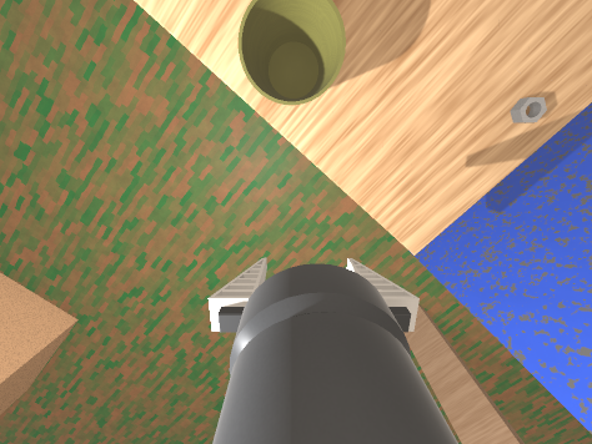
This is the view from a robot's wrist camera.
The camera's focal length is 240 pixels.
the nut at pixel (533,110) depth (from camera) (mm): 278
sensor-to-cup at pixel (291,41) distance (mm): 259
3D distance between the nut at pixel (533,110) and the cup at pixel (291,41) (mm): 284
